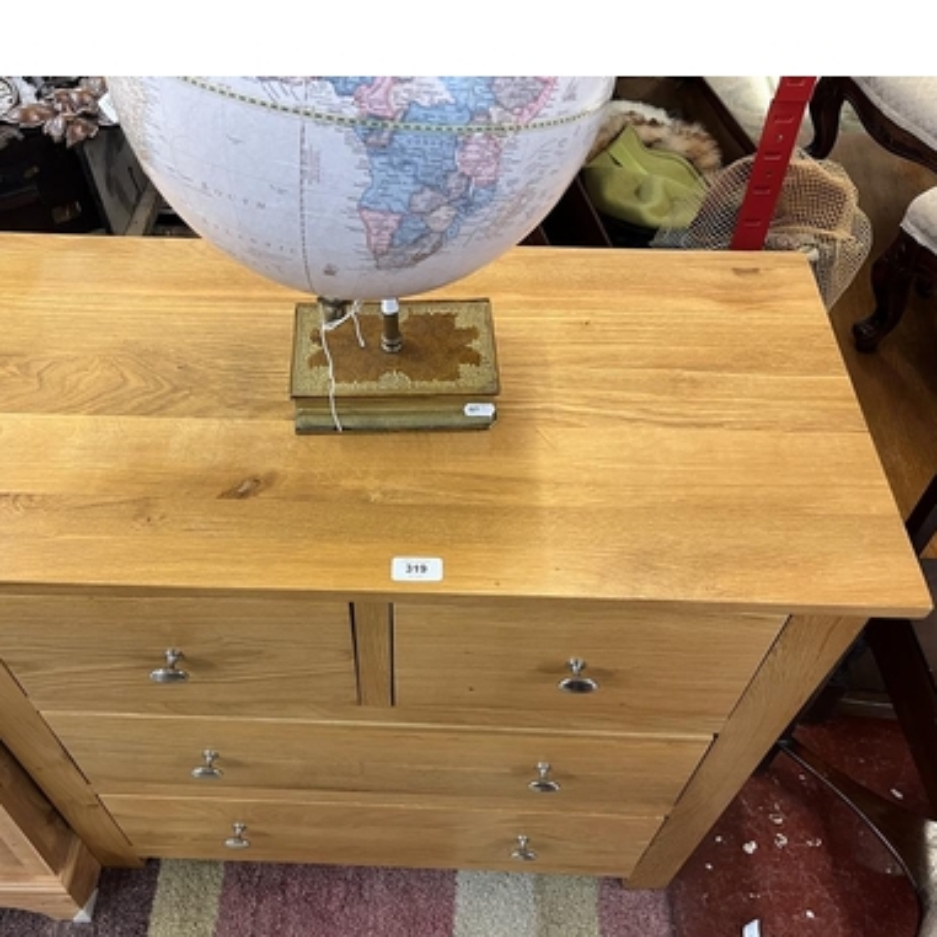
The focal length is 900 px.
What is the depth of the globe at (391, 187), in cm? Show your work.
Edge pixels: (110, 99), (611, 99)
True size ≈ 32.3 cm
Apparent size = 611 - 110 = 501 px
Distance from the camera = focal length * true size / apparent size = 900 * 32.3 / 501 = 58.0 cm
